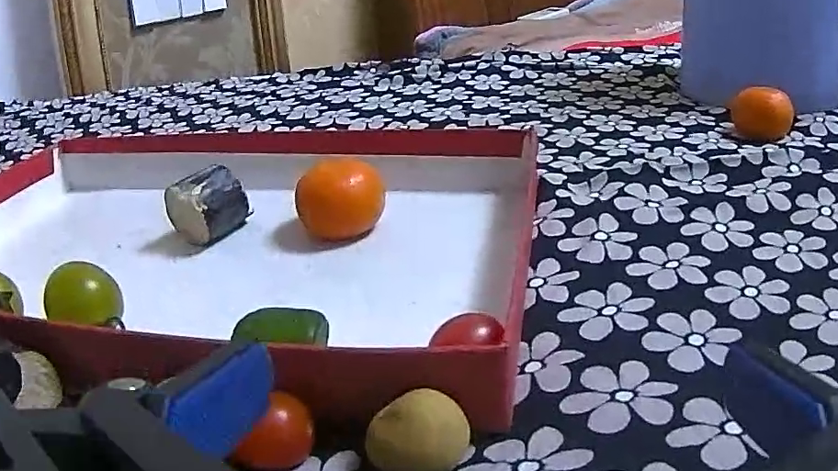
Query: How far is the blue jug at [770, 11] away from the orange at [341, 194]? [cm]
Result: about 35.8 cm
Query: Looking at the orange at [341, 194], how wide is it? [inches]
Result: about 1.7 in
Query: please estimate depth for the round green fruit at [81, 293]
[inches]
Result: about 9.1 in
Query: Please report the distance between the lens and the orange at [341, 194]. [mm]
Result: about 311 mm
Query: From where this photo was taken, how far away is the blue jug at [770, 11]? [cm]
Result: about 48.6 cm
